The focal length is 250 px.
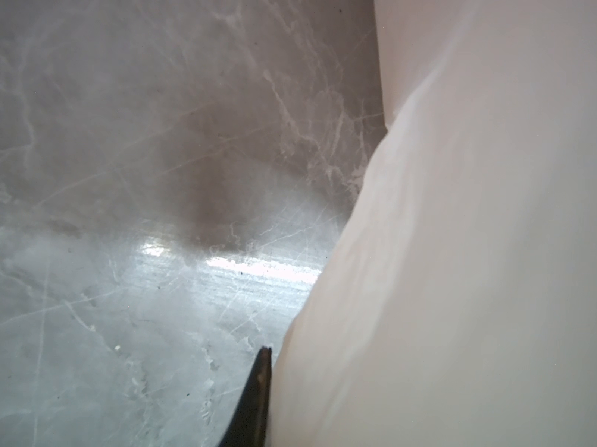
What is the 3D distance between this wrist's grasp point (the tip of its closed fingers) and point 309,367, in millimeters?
30

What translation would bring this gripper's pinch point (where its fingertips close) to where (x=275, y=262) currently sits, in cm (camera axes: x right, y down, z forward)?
(-0.6, -2.9, 4.4)

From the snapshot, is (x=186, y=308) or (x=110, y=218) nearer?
(x=110, y=218)

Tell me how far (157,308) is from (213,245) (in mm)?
44

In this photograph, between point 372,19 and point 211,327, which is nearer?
point 372,19

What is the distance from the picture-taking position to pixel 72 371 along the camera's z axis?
0.407ft

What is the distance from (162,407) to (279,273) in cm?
10.5

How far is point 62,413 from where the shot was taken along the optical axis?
13.0cm

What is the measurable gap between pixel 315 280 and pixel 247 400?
0.087 metres

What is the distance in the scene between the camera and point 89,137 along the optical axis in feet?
0.315

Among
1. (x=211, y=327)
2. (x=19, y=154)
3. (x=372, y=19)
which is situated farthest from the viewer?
(x=211, y=327)

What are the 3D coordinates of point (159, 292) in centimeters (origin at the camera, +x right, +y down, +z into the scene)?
(-7.2, 3.3, 12.5)

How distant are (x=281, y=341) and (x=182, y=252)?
81 millimetres

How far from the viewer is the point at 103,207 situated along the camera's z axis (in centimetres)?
10.5

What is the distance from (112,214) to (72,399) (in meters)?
0.103

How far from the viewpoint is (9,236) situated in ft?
0.321

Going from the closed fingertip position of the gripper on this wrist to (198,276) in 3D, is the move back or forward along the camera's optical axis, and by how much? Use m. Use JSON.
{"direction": "forward", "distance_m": 0.034}

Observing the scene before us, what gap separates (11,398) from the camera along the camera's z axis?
4.69 inches

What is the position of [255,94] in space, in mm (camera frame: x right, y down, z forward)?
(-20, -54, 110)

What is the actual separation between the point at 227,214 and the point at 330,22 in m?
0.094

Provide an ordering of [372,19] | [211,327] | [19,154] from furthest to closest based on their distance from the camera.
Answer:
[211,327] → [372,19] → [19,154]

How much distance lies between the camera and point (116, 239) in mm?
111

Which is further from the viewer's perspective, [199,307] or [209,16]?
[199,307]

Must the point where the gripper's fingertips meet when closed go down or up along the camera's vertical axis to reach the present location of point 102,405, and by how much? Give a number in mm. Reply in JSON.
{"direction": "down", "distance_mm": 46}

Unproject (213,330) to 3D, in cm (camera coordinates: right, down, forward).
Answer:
(-4.9, 5.7, 14.1)

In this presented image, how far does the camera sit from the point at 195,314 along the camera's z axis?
0.442 feet

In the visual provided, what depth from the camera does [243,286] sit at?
13.8 cm
